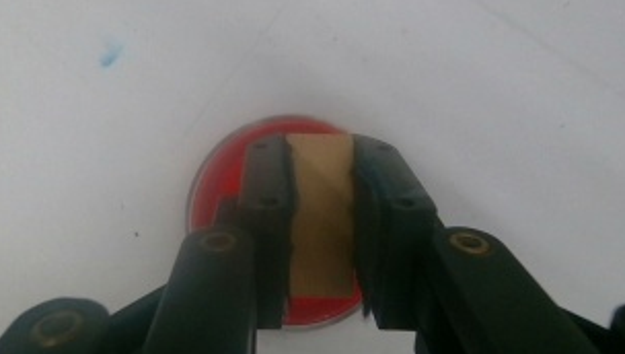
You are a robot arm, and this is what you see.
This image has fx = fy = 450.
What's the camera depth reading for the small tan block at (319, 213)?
0.097 m

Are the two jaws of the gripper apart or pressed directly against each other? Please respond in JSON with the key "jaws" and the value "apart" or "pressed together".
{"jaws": "apart"}

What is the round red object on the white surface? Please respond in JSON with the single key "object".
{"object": "dish"}

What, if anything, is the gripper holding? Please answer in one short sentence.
The gripper is holding a tan rectangular block.

